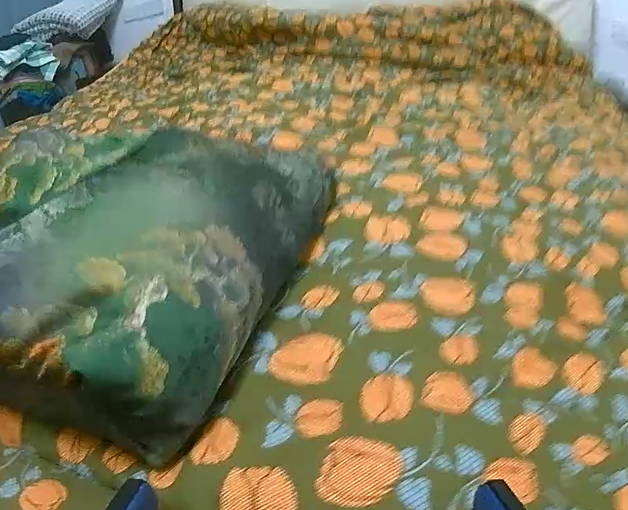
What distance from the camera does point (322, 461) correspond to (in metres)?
0.249

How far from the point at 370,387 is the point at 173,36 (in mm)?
1797

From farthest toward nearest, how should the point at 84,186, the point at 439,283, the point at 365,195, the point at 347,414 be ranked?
the point at 365,195 > the point at 439,283 > the point at 84,186 > the point at 347,414

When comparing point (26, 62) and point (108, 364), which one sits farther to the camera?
point (26, 62)

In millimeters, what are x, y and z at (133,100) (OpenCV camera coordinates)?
(-489, -458, 1105)

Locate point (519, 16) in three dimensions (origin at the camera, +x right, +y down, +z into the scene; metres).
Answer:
(0.720, -0.919, 1.305)

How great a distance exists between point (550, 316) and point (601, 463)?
152mm

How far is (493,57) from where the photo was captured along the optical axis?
1.289m

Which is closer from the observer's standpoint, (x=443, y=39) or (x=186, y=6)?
(x=443, y=39)

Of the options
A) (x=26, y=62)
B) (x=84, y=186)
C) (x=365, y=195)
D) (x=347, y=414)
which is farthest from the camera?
(x=26, y=62)

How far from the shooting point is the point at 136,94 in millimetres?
1161

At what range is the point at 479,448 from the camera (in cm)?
25.2

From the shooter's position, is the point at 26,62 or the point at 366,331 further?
the point at 26,62

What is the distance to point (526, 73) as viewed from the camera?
4.007 ft

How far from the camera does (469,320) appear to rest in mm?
352

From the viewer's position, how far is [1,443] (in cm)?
26.5

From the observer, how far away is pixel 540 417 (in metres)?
0.270

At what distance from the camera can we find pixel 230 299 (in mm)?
299

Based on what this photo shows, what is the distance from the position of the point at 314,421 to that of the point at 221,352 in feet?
0.256

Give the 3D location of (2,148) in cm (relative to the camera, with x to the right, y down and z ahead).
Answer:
(-82.4, -35.0, 95.4)

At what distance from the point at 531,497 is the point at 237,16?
1589mm

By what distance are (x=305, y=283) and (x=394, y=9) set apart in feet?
4.576

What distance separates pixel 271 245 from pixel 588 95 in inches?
49.50
